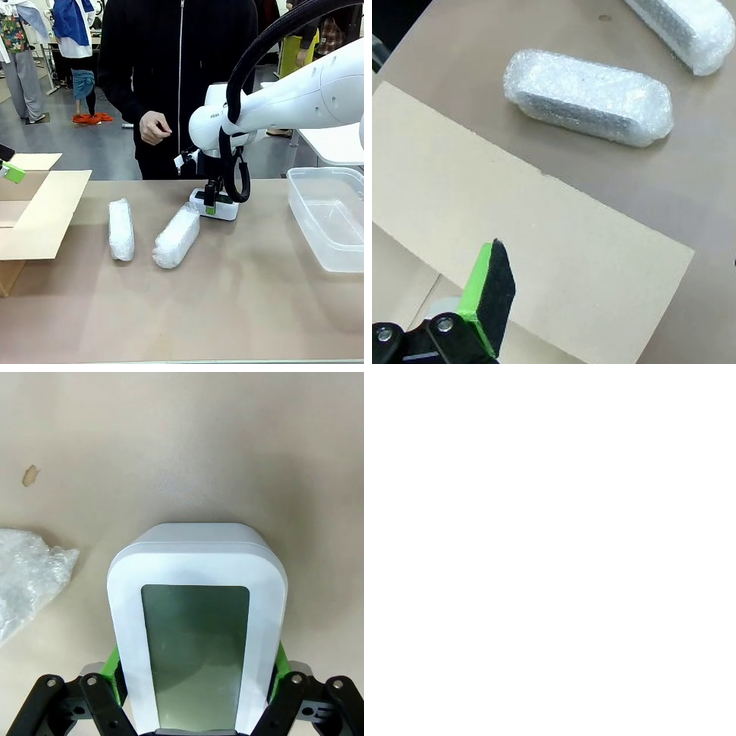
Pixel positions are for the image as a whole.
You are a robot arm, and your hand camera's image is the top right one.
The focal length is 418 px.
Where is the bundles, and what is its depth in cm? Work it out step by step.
Pixel: (588, 97)
Opposite edges: (504, 77), (672, 119)
Size in the image = √((672 − 504)² + (119 − 77)²) = 173 px
Actual size ≈ 17.7 cm
Distance = focal length × actual size / size in the image = 418 × 17.7 / 173 = 42.8 cm
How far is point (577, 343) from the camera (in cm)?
29.7
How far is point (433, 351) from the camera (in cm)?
8.6
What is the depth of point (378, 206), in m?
0.34
